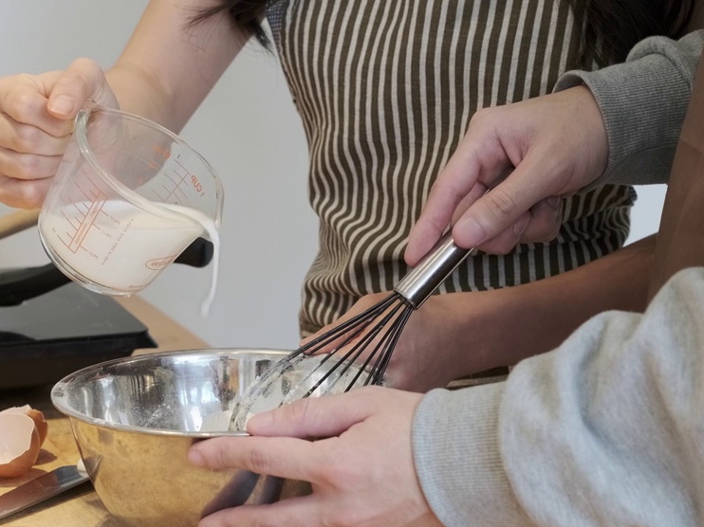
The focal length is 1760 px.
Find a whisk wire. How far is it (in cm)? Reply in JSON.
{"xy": [364, 337], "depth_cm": 121.9}
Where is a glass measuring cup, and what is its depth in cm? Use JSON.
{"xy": [125, 202], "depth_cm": 114.3}
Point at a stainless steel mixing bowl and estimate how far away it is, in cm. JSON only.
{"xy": [159, 440], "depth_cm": 106.2}
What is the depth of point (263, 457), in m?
1.026
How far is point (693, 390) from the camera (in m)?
0.902
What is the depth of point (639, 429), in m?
0.925
